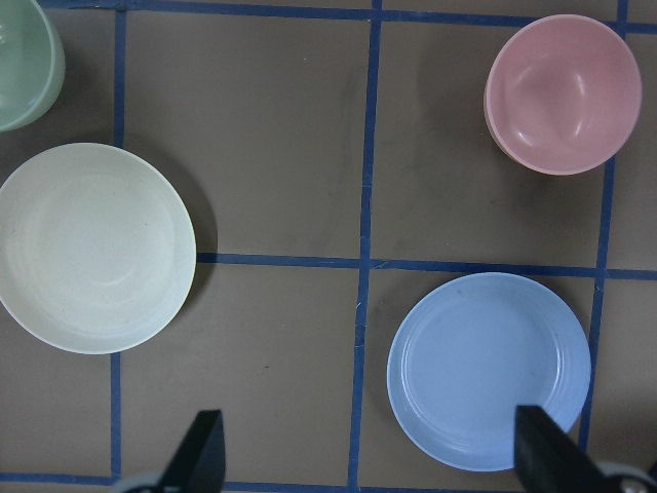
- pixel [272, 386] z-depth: 49.0 centimetres
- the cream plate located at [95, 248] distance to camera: 47.1 centimetres
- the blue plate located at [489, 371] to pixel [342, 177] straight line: 24.8 centimetres
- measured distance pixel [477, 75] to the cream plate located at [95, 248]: 41.1 centimetres
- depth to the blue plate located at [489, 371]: 48.8 centimetres
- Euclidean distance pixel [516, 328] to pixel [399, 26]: 32.1 centimetres
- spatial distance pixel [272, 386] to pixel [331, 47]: 34.3 centimetres
